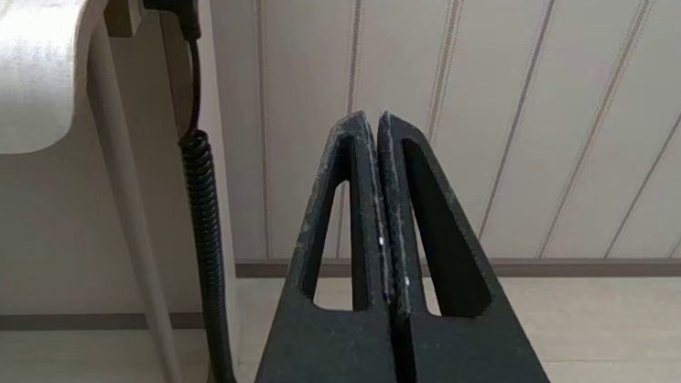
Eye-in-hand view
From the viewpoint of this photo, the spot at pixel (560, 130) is 927 mm away.
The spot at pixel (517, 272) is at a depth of 1142 mm.
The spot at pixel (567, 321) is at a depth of 1048 mm.
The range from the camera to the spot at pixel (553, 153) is 964 mm.
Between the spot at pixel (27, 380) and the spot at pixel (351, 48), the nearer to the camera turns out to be the spot at pixel (351, 48).
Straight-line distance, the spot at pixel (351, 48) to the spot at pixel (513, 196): 418 mm.
